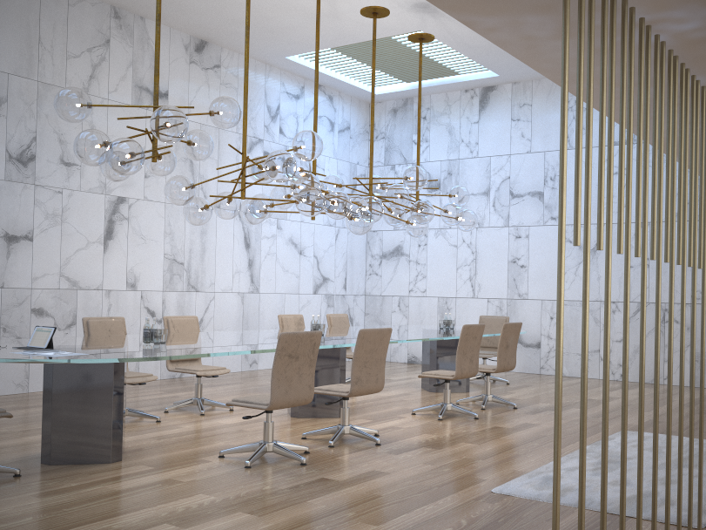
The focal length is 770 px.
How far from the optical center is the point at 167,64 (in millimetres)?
11080

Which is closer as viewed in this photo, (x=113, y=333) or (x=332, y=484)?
(x=332, y=484)

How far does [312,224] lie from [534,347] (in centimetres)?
439

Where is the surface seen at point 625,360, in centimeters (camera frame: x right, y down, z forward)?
(107, 38, 301)

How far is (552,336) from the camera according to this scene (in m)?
12.8

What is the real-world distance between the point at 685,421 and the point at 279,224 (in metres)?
7.21

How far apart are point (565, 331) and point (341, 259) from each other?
429 centimetres

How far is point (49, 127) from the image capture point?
31.4 ft

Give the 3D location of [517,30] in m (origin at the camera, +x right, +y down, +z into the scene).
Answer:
(0.75, -1.06, 3.51)

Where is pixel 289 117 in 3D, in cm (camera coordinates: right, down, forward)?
(-108, -251, 1322)

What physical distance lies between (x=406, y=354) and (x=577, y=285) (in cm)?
351

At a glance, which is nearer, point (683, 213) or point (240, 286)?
point (683, 213)

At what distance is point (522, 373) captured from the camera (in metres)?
12.9

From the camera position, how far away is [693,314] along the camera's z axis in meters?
3.98

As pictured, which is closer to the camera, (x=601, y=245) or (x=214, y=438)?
(x=601, y=245)

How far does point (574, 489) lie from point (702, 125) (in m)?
2.48

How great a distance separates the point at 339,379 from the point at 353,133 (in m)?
7.69

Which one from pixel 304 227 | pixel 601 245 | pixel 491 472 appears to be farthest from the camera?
pixel 304 227

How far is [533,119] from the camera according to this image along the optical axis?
43.1 ft

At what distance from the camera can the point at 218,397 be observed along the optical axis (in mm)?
9313

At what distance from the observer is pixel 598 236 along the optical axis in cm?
275

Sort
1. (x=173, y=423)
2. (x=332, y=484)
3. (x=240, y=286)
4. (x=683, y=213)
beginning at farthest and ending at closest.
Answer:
(x=240, y=286) → (x=173, y=423) → (x=332, y=484) → (x=683, y=213)

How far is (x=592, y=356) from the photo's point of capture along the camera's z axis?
40.6ft
